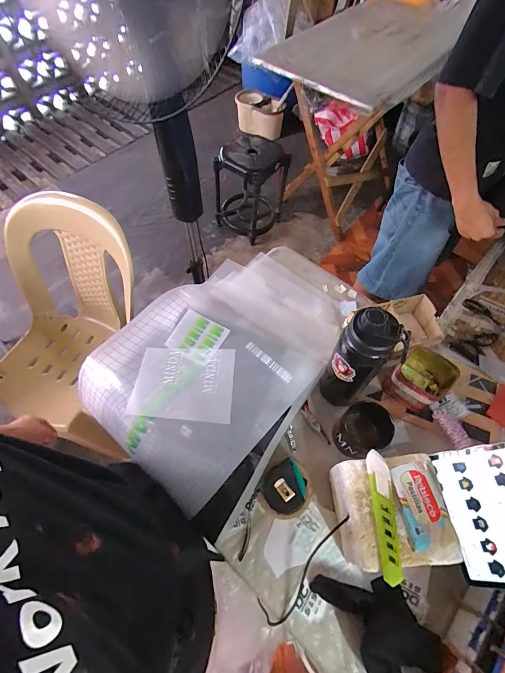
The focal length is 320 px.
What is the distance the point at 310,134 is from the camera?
1.48m

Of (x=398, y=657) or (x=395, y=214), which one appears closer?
(x=398, y=657)

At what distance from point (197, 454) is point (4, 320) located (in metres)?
1.67

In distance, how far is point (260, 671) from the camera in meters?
0.63

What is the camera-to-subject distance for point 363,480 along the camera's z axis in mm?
466

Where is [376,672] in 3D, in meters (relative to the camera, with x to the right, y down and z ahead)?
(0.162, 0.440, 0.415)

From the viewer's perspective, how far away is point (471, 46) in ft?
2.12

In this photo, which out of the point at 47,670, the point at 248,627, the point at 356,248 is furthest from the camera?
the point at 356,248

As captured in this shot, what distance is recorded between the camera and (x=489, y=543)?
0.41 meters

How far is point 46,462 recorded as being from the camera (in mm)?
295

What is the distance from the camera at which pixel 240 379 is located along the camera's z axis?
560 mm

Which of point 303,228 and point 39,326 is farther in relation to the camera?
point 303,228

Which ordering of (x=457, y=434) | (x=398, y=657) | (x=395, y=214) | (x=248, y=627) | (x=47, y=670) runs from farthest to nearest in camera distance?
(x=395, y=214) → (x=248, y=627) → (x=457, y=434) → (x=398, y=657) → (x=47, y=670)

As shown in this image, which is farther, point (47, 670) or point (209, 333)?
point (209, 333)

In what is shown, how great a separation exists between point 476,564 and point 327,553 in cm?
20.6

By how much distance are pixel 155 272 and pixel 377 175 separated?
1.41 meters

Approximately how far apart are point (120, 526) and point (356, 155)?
2629 mm

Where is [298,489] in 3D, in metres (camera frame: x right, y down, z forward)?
(0.074, 0.247, 0.513)

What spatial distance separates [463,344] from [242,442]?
0.57 meters

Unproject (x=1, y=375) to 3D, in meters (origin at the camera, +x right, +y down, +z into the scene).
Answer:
(-0.809, 0.126, 1.023)

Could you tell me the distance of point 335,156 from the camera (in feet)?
7.12

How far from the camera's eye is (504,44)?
57.1 centimetres

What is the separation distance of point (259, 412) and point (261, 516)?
17.6cm
